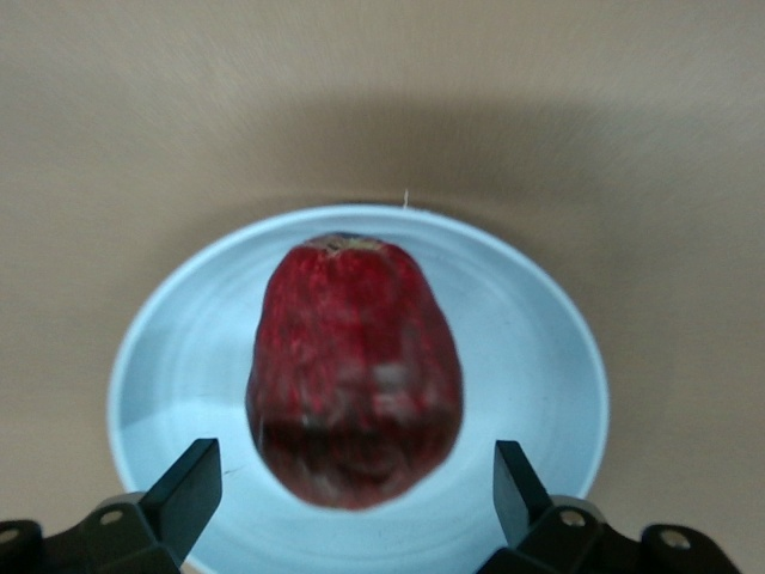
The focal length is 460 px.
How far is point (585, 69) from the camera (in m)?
0.165
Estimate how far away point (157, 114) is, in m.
0.164
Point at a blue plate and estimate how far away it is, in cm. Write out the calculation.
Position in the image: (532, 365)
Edge pixels: (110, 389), (606, 389)
Size in pixels = 606 − 110 = 496 px
Actual size ≈ 19.2 cm
Depth = focal length × actual size / size in pixels = 460 × 19.2 / 496 = 17.8 cm
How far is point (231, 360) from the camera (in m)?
0.192
